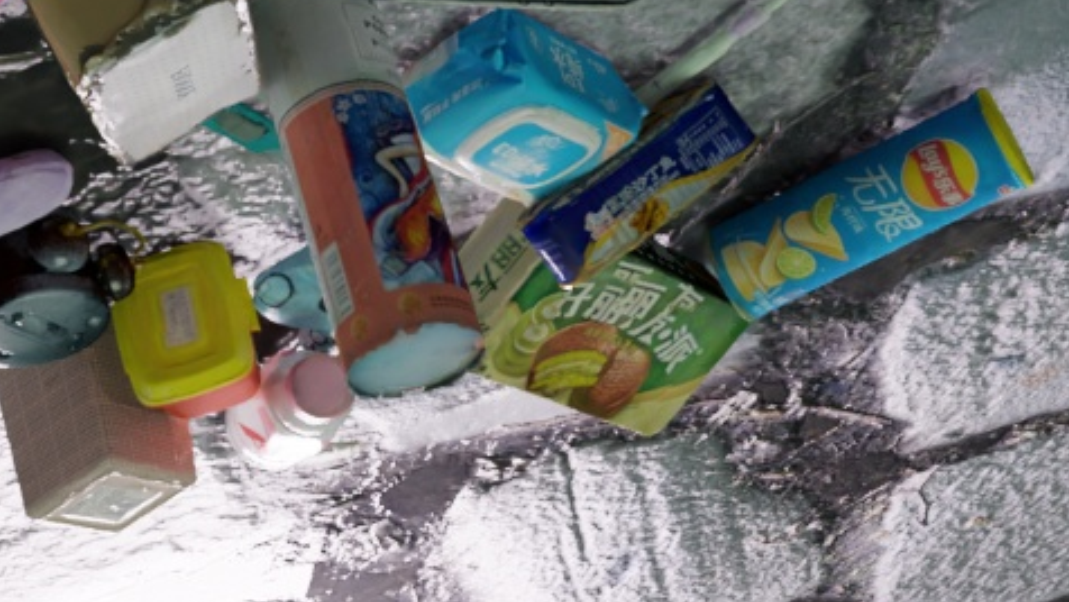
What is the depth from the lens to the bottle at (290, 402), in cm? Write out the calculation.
Edges: (336, 357), (249, 461)
Actual span parallel to the image plane ≈ 8.6 cm
Apparent span = √((336 − 249)² + (461 − 357)²) = 136 px
Focal length ≈ 2060 px
Depth = focal length × actual span ÷ apparent span = 2060 × 8.6 ÷ 136 = 130.3 cm
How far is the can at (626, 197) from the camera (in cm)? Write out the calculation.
Edges: (545, 261), (738, 112)
Actual span parallel to the image plane ≈ 14.3 cm
Apparent span = √((738 − 545)² + (261 − 112)²) = 244 px
Depth = focal length × actual span ÷ apparent span = 2060 × 14.3 ÷ 244 = 120.7 cm
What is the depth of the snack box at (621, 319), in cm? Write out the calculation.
Edges: (459, 254), (725, 354)
Actual span parallel to the image plane ≈ 18.6 cm
Apparent span = √((725 − 459)² + (354 − 254)²) = 284 px
Depth = focal length × actual span ÷ apparent span = 2060 × 18.6 ÷ 284 = 134.9 cm
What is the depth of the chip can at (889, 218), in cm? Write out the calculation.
Edges: (717, 280), (1011, 132)
Actual span parallel to the image plane ≈ 21.8 cm
Apparent span = √((1011 − 717)² + (280 − 132)²) = 329 px
Depth = focal length × actual span ÷ apparent span = 2060 × 21.8 ÷ 329 = 136.5 cm
